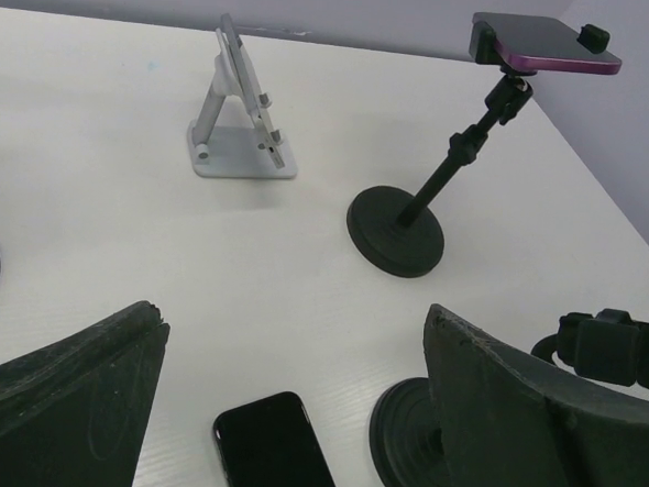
Estimate how far the purple phone sits to the left or right of the gripper tips. Use cm.
=> right 16
Is the gripper going to be short of the phone stand at pixel 233,152 even after moving 70 cm in the direction it points? Answer yes or no.
=> no
What is the depth gap between the gripper fingertips and the purple phone, along the approach direction only? Use cm. Leave out the unit.
=> 23
how much to nudge the hand left or right for the phone stand at pixel 233,152
Use cm.
=> left 7
